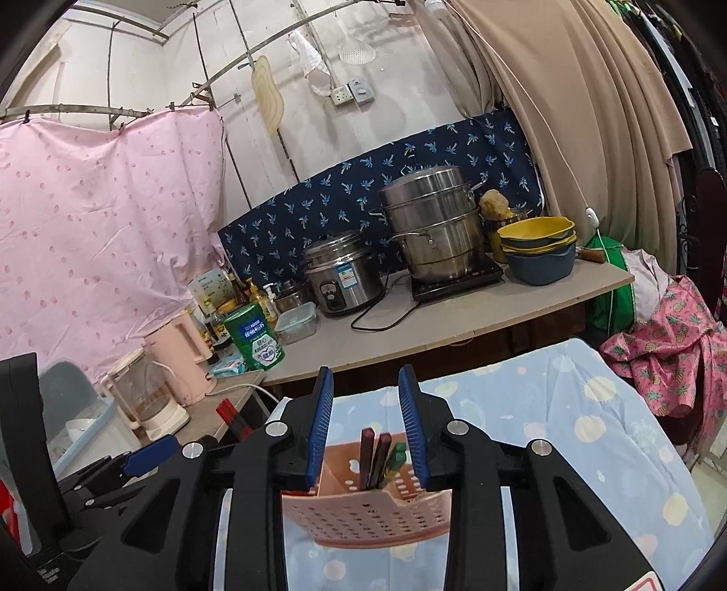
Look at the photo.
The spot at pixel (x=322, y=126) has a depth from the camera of 107.7cm.
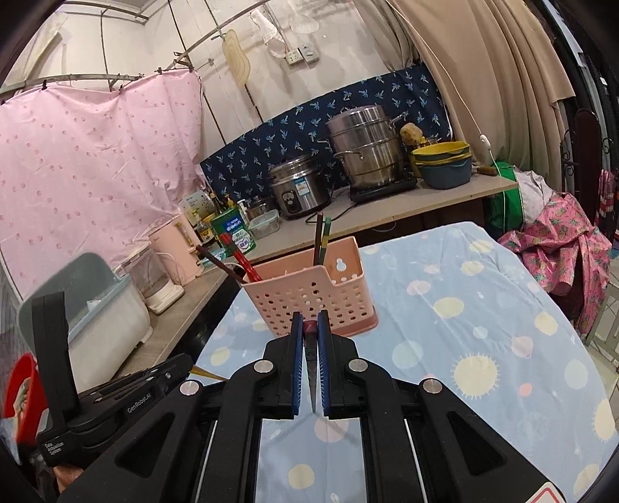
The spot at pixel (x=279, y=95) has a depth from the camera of 114.8cm.
